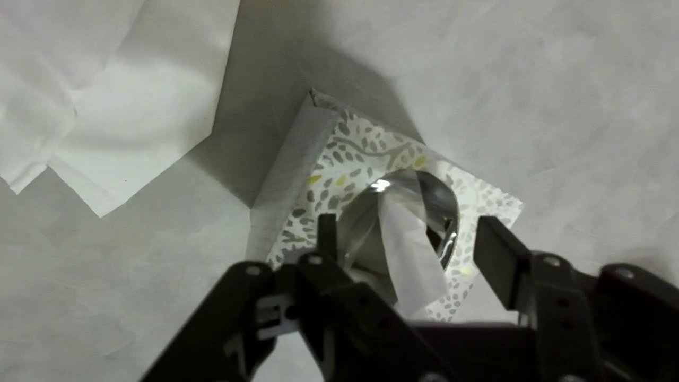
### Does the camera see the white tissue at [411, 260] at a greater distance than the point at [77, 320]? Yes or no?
no

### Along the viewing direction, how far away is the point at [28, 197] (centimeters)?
28.7

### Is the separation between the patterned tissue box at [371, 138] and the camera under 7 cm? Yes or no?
no

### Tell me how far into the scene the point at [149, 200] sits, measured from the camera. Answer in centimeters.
30.1

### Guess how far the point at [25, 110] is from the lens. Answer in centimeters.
25.2

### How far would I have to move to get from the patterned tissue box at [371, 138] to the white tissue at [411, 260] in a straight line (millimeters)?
57

